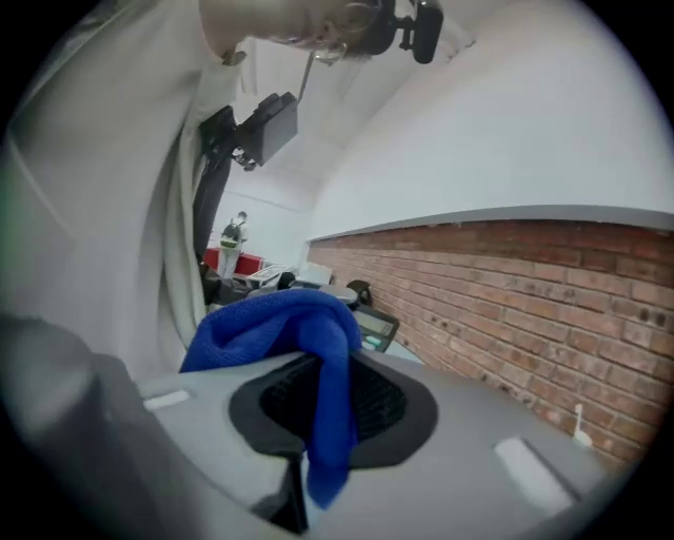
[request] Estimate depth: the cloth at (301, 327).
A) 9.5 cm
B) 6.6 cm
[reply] A) 9.5 cm
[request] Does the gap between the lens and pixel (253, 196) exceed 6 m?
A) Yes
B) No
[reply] B) No
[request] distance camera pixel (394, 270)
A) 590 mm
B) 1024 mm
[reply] B) 1024 mm
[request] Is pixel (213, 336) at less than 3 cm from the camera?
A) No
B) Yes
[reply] A) No
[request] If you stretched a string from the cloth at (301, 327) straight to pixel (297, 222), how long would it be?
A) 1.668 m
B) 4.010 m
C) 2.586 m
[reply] B) 4.010 m
